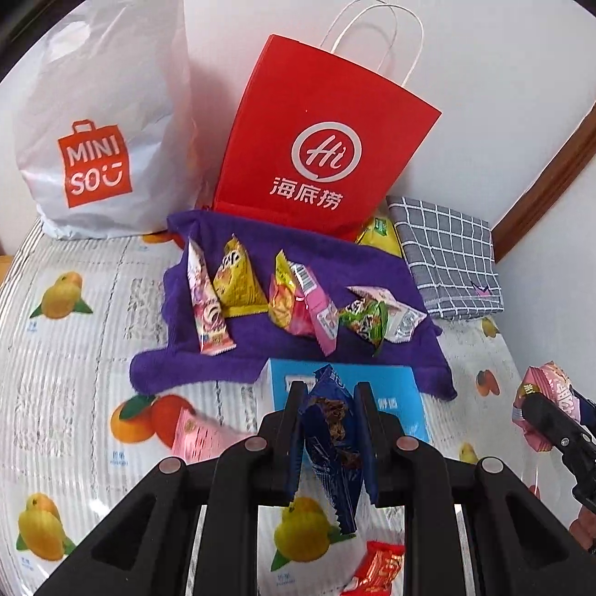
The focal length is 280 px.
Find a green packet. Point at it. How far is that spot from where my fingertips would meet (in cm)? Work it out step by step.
Where the fingertips would meet: at (329, 392), depth ≈ 13.1 cm
Green packet: at (366, 315), depth ≈ 33.1 cm
Forward = object depth − fingertip depth = 33.1 − 13.1 = 20.0 cm
Right of the fingertips ≈ 4.3 cm
Down from the fingertips ≈ -3.9 cm
Total distance = √(forward² + right² + down²) = √(20.0² + 4.3² + (-3.9)²) = 20.8 cm
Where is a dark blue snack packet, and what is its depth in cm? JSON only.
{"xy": [328, 412], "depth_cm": 10.5}
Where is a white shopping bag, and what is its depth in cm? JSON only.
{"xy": [129, 118], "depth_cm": 15.6}
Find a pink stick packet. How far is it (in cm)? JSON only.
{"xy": [200, 439], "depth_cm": 19.5}
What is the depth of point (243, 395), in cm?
25.2
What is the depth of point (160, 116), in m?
0.18
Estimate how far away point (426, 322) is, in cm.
38.7
